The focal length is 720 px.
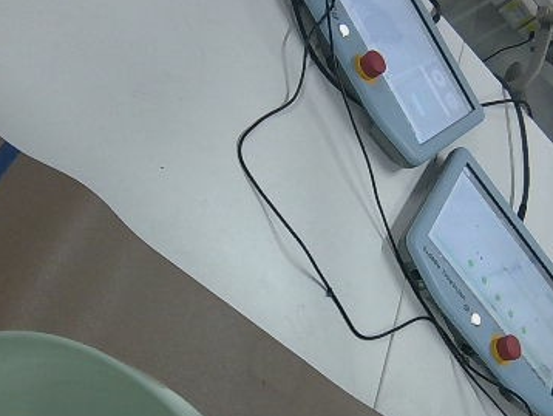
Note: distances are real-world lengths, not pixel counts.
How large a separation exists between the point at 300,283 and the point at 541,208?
0.530 m

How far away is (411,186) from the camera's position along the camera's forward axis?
864 millimetres

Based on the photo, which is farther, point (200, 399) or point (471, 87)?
point (471, 87)

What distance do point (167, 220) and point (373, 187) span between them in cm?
28.3

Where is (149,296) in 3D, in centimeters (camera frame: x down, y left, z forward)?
(5.5, 7.9, 45.0)

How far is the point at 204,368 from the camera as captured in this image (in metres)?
0.455

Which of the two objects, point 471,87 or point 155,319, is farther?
point 471,87

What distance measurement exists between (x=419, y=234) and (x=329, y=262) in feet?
0.398

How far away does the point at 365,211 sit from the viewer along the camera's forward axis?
78.9cm

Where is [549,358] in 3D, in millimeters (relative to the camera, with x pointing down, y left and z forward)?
(185, -338, 866)

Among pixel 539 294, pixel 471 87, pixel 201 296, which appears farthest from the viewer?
pixel 471 87

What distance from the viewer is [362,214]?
78.3 cm

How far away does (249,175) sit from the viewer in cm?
69.5

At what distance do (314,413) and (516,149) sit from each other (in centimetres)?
70.2

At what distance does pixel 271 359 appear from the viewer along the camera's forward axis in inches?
19.33

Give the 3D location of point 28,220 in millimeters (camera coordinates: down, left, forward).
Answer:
(7, 141, 418)

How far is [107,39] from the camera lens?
645mm

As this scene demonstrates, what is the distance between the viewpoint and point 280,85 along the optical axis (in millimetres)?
772

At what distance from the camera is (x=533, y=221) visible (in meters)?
1.027

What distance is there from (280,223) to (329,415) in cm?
23.7

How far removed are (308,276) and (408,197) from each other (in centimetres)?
21.5

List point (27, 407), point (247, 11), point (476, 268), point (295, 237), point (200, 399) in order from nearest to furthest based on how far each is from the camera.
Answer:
point (27, 407) < point (200, 399) < point (295, 237) < point (247, 11) < point (476, 268)

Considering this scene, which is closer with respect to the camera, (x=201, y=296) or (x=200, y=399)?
(x=200, y=399)
